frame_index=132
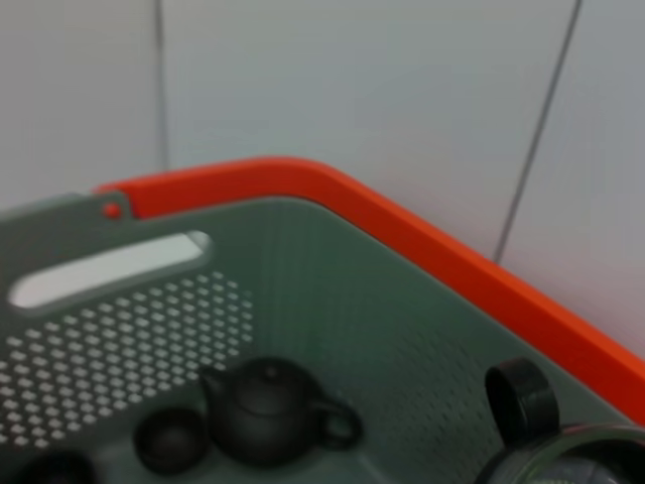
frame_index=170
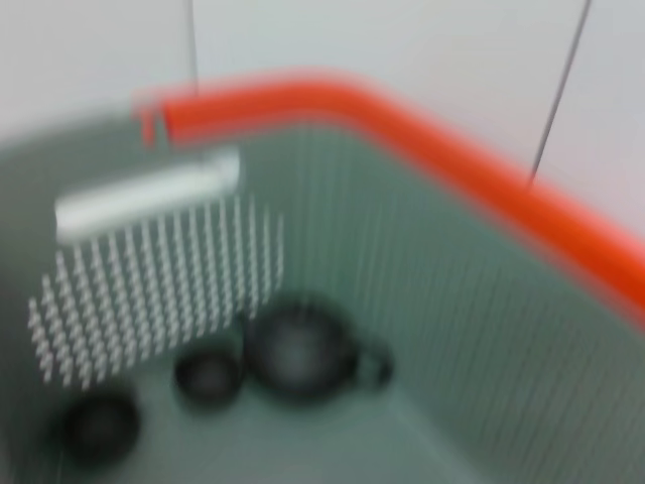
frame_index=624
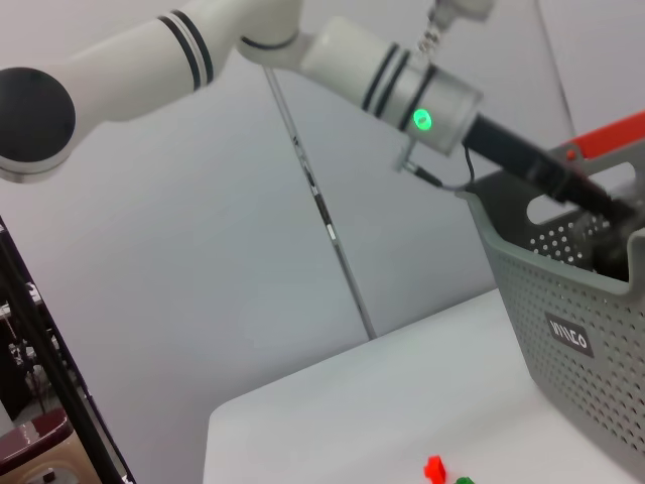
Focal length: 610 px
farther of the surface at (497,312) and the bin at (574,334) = The surface at (497,312).
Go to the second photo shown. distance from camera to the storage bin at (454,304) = 37.6 cm.
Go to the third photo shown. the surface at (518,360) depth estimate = 63.3 cm.
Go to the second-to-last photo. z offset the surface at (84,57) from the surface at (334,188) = 13.0 cm.
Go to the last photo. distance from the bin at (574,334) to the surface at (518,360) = 23.6 cm.
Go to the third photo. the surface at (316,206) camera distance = 80.9 cm.
